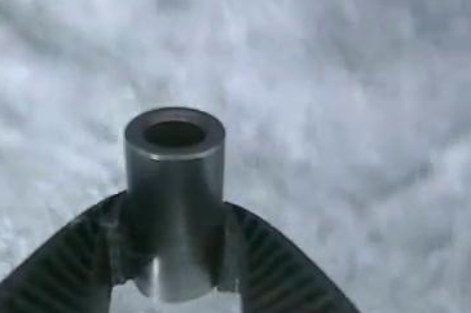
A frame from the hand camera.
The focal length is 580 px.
Where along the depth axis is the sleeve, counting from the camera? Measure in mm.
105
What is the real-world size of the sleeve at its longest? Measure in mm.
39
How wide is the sleeve, so I know how far to open the claw? Measure in mm.
23
